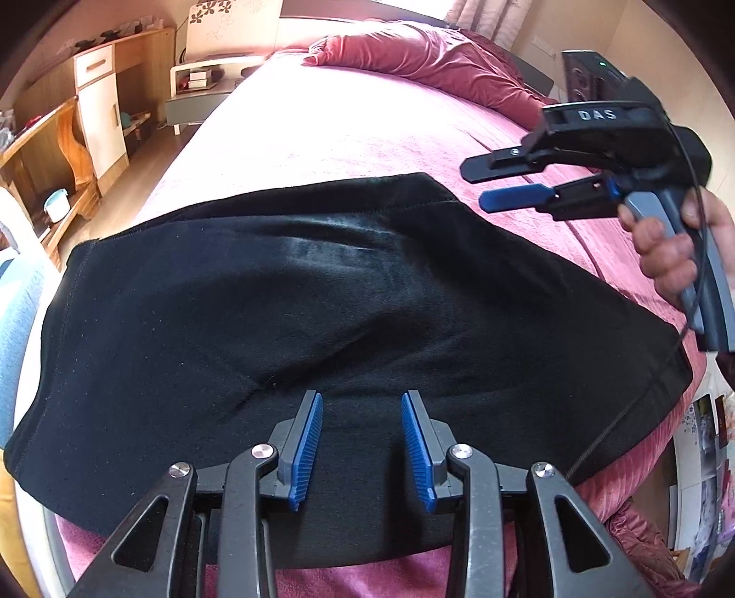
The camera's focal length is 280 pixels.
How far away from the viewer does the spot at pixel <272, 259> sit?
around 0.164 m
I want to know how far the spot at pixel <554, 409> is from the camera.
around 0.155 m
How far away does the spot at pixel <157, 204> sit from the point where this was shot?
around 0.199 m
Where along the depth axis is the spot at pixel <465, 212>, counting from the camera?
around 0.192 m
Who is nearer to the camera, the spot at pixel <414, 238> or the spot at pixel <223, 477>?
the spot at pixel <223, 477>
Depth reading at the spot at pixel <404, 509>?
around 0.109 m
